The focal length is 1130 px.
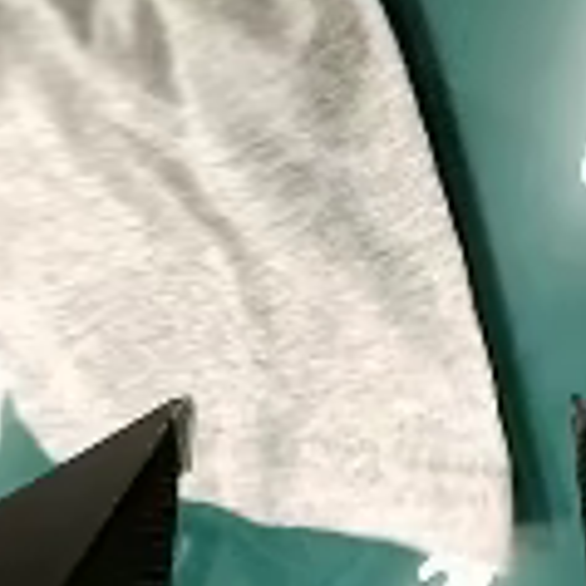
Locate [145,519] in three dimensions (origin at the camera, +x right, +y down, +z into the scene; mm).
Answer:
(-18, 28, 141)

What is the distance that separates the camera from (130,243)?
0.300 metres

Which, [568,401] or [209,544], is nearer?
[568,401]

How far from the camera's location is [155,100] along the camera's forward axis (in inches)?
10.59

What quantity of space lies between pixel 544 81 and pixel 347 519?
0.130 metres

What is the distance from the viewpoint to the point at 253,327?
0.962 feet

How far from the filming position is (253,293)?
288mm

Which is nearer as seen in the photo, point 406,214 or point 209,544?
point 406,214

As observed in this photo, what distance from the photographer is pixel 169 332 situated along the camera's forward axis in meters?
0.307

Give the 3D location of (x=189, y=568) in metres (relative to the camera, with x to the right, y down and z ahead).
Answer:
(-0.034, 0.092, 0.379)

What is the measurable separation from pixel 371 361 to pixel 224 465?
6.1 centimetres

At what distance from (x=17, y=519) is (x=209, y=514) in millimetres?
244

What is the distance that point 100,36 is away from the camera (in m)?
0.269

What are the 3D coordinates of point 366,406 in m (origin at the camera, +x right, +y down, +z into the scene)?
(0.019, 0.029, 0.286)

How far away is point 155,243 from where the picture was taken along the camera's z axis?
0.297m

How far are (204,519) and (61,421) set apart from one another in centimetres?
6.0

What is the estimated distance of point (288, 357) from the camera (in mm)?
291

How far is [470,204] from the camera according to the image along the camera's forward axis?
262mm

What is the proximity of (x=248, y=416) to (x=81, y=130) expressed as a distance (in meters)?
0.087

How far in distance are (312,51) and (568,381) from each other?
96mm
